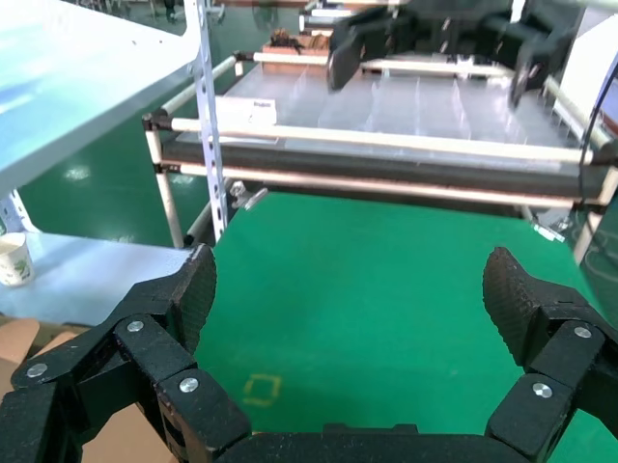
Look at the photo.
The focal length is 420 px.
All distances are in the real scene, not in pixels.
The estimated distance from point x=83, y=204 to point x=93, y=96 is 2098 millimeters.
Given point x=93, y=96 and point x=185, y=318, the farther one from the lens is point x=93, y=96.
Along the camera's viewing axis, point x=262, y=399 is 459 millimeters out.
Comparing how far point x=83, y=204 and point x=30, y=53 are from the camera, the nearer is point x=30, y=53.
Measured from the camera, point x=183, y=381 is 88 millimeters away.
